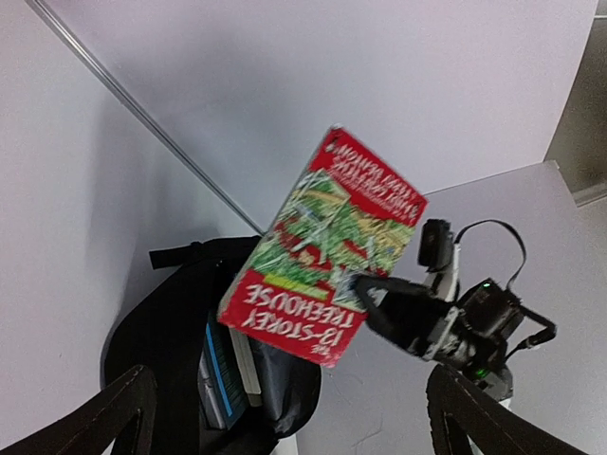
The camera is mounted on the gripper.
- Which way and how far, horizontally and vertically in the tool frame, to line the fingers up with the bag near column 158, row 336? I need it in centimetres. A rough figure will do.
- The gripper should go 15 cm left and 17 cm down.
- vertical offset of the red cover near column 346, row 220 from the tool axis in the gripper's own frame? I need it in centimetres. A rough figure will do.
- Move the gripper 4 cm down.
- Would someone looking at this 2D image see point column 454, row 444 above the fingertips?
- No.
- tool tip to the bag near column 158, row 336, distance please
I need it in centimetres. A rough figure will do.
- About 28 cm straight-line.
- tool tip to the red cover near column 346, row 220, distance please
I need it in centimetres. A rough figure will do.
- About 21 cm straight-line.
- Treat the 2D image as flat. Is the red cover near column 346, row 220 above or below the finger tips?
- In the 2D image, the red cover near column 346, row 220 is above the finger tips.
